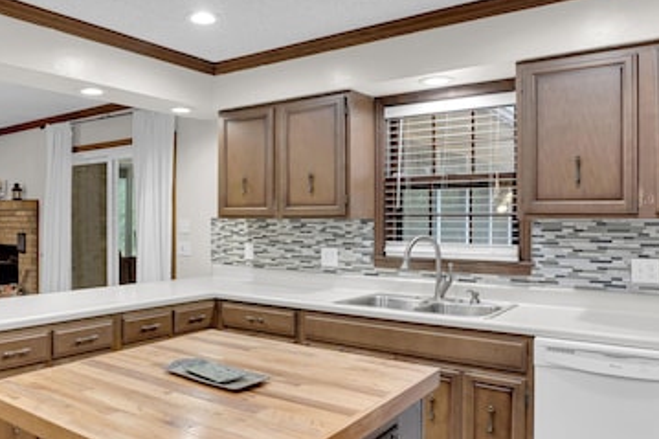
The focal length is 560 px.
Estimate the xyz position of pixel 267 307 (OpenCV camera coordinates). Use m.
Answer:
(-0.38, 0.53, 3.33)

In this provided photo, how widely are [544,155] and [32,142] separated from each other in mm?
5533

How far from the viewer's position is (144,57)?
349 centimetres

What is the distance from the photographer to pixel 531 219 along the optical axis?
2.96 metres

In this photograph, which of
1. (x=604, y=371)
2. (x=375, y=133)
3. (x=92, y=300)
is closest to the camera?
(x=604, y=371)

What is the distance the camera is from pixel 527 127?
2908 millimetres

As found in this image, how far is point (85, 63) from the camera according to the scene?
3099mm

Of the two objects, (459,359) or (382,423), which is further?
(459,359)

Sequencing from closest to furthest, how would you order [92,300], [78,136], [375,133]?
[92,300]
[375,133]
[78,136]

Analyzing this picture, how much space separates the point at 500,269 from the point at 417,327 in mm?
713

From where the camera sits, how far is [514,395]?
2.62 metres

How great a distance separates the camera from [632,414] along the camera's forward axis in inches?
93.3

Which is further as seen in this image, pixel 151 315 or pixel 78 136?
pixel 78 136

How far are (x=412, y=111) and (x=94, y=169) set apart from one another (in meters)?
3.34

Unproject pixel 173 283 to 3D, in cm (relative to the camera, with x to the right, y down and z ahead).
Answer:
(-112, 46, 387)

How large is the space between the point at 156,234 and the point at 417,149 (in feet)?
7.32

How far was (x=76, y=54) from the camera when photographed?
9.98 ft

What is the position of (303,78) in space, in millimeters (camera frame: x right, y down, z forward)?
(-183, -912, 3667)

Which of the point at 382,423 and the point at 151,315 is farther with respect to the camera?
the point at 151,315

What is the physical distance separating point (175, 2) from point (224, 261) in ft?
6.75

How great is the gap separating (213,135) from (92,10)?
1572 mm

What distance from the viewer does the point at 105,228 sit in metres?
5.22

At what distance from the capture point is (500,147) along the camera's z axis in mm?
3420
